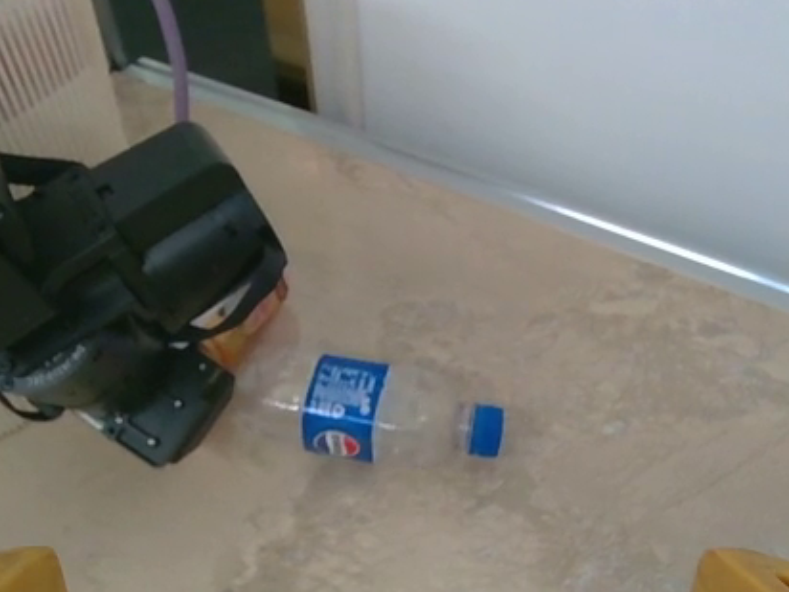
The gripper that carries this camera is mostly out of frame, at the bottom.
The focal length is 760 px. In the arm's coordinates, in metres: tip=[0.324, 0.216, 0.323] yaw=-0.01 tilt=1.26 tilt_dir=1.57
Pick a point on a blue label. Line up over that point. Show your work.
Blue label: pixel (347, 409)
Spot straight below the gripper: below the picture
Gap right in the picture ≈ -0.028 m
Gap up in the picture ≈ 0.223 m
Picture right, in the arm's axes = (cos(yaw), sin(yaw)) = (cos(-0.01), sin(-0.01)) = (1.000, -0.010)
Picture up, in the arm's axes = (-sin(yaw), cos(yaw)) = (0.010, 1.000)
Move = gap right * picture right + gap up * picture up = -0.028 * (1.000, -0.010) + 0.223 * (0.010, 1.000) = (-0.026, 0.223) m
Goal = tip + move = (0.324, 0.216) + (-0.026, 0.223) = (0.298, 0.439) m
Length of the move = sqrt((-0.026)^2 + 0.223^2) = 0.225 m
Lined up before the move (within 0.02 m)? 0.225 >= 0.02, so no
